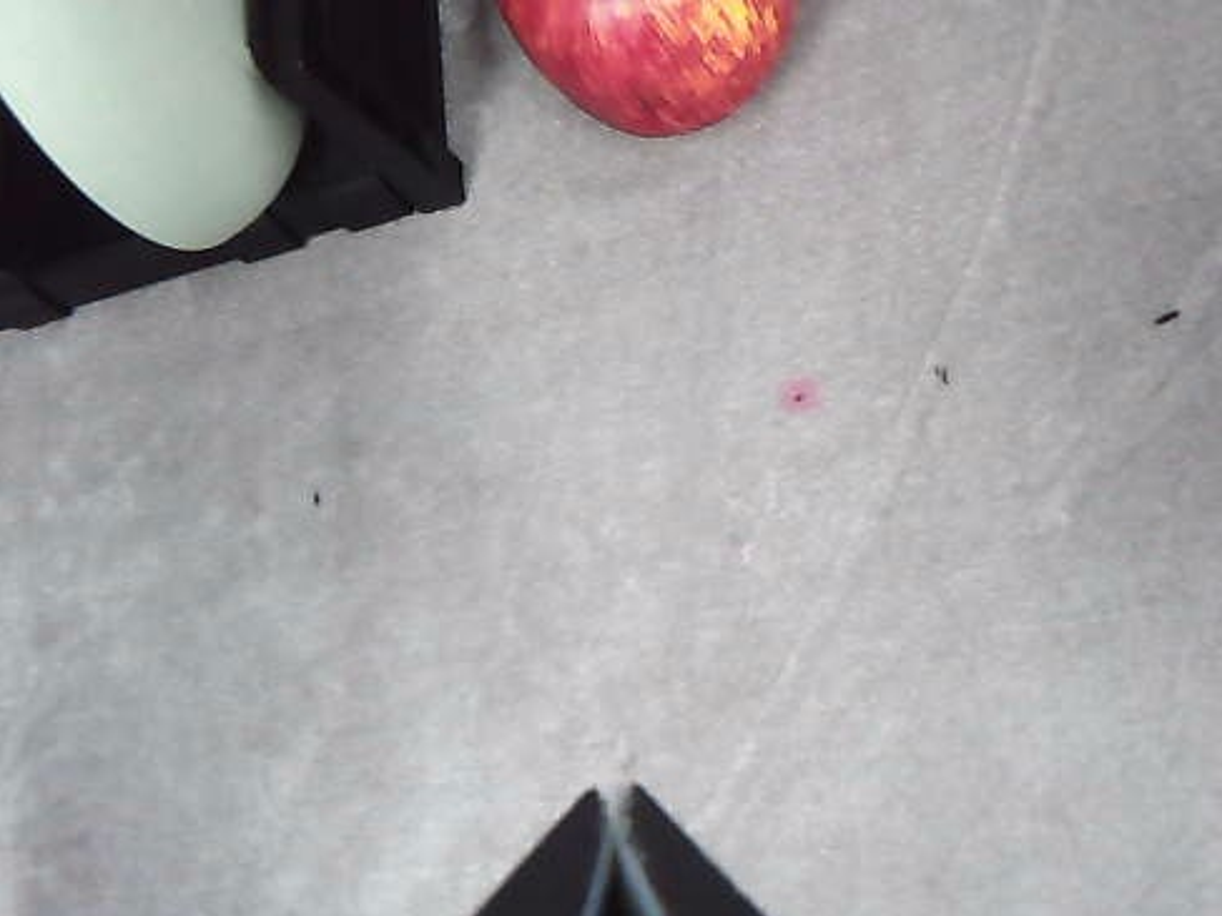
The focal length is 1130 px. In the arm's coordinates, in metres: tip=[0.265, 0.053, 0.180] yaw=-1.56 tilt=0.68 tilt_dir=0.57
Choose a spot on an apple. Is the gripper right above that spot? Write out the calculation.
Apple: pixel (653, 51)
Going straight down, the gripper lands at: (875, 822)
Error right in the image: about -0.036 m
Error up in the image: about 0.183 m
Image right, in the arm's axes = (cos(yaw), sin(yaw)) = (cos(-1.56), sin(-1.56)) = (0.011, -1.000)
Image up, in the arm's axes = (-sin(yaw), cos(yaw)) = (1.000, 0.011)
Move = error right * image right + error up * image up = -0.036 * (0.011, -1.000) + 0.183 * (1.000, 0.011) = (0.183, 0.038) m
Target = tip + move = (0.265, 0.053) + (0.183, 0.038) = (0.448, 0.091) m
Distance to move = sqrt(0.183^2 + 0.038^2) = 0.187 m
Lined up (within 0.02 m)? 0.187 >= 0.02, so no
